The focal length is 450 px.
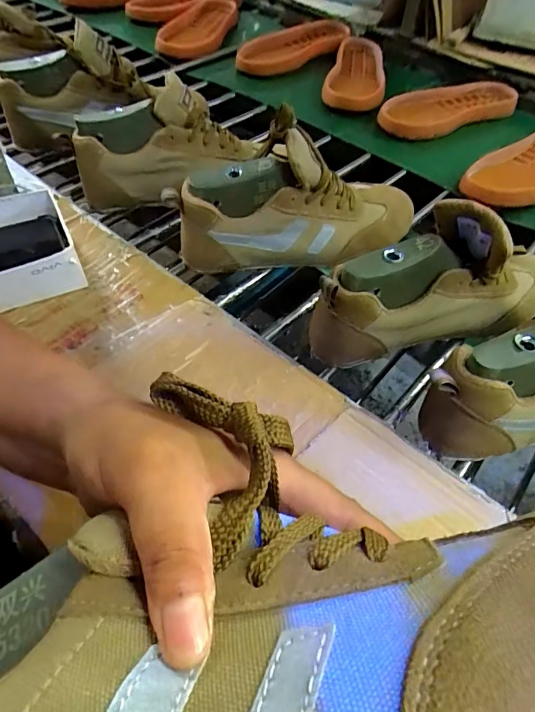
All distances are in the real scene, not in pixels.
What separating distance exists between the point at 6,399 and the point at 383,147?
2.426ft

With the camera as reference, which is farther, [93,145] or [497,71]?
[497,71]

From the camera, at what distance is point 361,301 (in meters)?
0.380

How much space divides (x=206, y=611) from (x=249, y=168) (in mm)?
424

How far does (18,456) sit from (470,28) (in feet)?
3.684

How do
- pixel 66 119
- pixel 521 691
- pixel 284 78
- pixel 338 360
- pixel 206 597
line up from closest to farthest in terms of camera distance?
pixel 521 691
pixel 206 597
pixel 338 360
pixel 66 119
pixel 284 78

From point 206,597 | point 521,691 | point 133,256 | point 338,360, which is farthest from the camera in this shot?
point 133,256

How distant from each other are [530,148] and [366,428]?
632mm

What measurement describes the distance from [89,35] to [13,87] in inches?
4.76

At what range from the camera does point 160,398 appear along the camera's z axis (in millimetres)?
186

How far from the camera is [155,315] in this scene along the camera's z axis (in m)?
0.434

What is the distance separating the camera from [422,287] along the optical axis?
399mm

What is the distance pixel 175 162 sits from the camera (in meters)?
0.540

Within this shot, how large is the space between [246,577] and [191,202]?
0.396 meters

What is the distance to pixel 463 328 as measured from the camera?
442 mm

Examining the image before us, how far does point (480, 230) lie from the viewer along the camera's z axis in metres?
0.384

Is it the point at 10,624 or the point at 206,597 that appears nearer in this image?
the point at 206,597

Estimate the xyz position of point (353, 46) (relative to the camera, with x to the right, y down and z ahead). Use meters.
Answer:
(0.184, -0.661, 0.955)

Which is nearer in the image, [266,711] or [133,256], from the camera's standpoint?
[266,711]

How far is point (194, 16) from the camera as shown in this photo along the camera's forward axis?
1041 mm

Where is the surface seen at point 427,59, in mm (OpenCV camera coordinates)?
(338, -626, 947)

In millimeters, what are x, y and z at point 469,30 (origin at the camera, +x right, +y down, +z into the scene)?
(411, -665, 913)

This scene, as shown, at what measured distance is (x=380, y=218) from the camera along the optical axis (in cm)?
52.2
